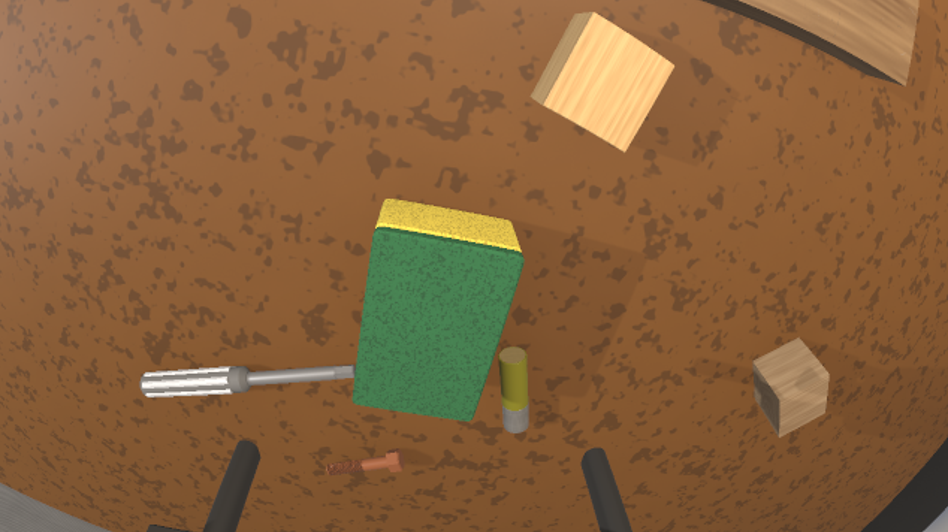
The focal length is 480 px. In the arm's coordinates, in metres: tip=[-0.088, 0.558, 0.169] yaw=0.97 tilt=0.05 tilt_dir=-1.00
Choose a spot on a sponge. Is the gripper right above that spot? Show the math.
Sponge: pixel (434, 308)
Where the gripper would land: (427, 323)
Error right in the image ≈ 0.002 m
Error up in the image ≈ 0.008 m
Image right, in the arm's axes = (cos(yaw), sin(yaw)) = (cos(0.97), sin(0.97)) = (0.565, 0.825)
Image up, in the arm's axes = (-sin(yaw), cos(yaw)) = (-0.825, 0.565)
Move = error right · image right + error up · image up = 0.002 · (0.565, 0.825) + 0.008 · (-0.825, 0.565) = (-0.005, 0.006) m
Target = tip + move = (-0.088, 0.558) + (-0.005, 0.006) = (-0.093, 0.564) m
Distance to move = √((-0.005)² + 0.006²) = 0.008 m
Lined up (within 0.02 m)? 0.008 < 0.02, so yes
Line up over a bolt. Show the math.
Bolt: pixel (370, 464)
Where the gripper would land: (427, 323)
Error right in the image ≈ -0.033 m
Error up in the image ≈ -0.125 m
Image right, in the arm's axes = (cos(yaw), sin(yaw)) = (cos(0.97), sin(0.97)) = (0.565, 0.825)
Image up, in the arm's axes = (-sin(yaw), cos(yaw)) = (-0.825, 0.565)
Move = error right · image right + error up · image up = -0.033 · (0.565, 0.825) + (-0.125) · (-0.825, 0.565) = (0.084, -0.098) m
Target = tip + move = (-0.088, 0.558) + (0.084, -0.098) = (-0.004, 0.460) m
Distance to move = √(0.084² + (-0.098)²) = 0.129 m
Already lined up (within 0.02 m)? 0.129 ≥ 0.02, so no
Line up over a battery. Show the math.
Battery: pixel (515, 389)
Where the gripper would land: (427, 323)
Error right in the image ≈ 0.045 m
Error up in the image ≈ -0.054 m
Image right, in the arm's axes = (cos(yaw), sin(yaw)) = (cos(0.97), sin(0.97)) = (0.565, 0.825)
Image up, in the arm's axes = (-sin(yaw), cos(yaw)) = (-0.825, 0.565)
Move = error right · image right + error up · image up = 0.045 · (0.565, 0.825) + (-0.054) · (-0.825, 0.565) = (0.070, 0.007) m
Target = tip + move = (-0.088, 0.558) + (0.070, 0.007) = (-0.018, 0.565) m
Distance to move = √(0.070² + 0.007²) = 0.070 m
Already lined up (within 0.02 m)? 0.070 ≥ 0.02, so no
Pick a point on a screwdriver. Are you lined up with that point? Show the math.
Screwdriver: pixel (232, 380)
Where the gripper would land: (427, 323)
Error right in the image ≈ -0.104 m
Error up in the image ≈ -0.057 m
Image right, in the arm's axes = (cos(yaw), sin(yaw)) = (cos(0.97), sin(0.97)) = (0.565, 0.825)
Image up, in the arm's axes = (-sin(yaw), cos(yaw)) = (-0.825, 0.565)
Move = error right · image right + error up · image up = -0.104 · (0.565, 0.825) + (-0.057) · (-0.825, 0.565) = (-0.012, -0.118) m
Target = tip + move = (-0.088, 0.558) + (-0.012, -0.118) = (-0.100, 0.440) m
Distance to move = √((-0.012)² + (-0.118)²) = 0.119 m
Lined up (within 0.02 m)? 0.119 ≥ 0.02, so no
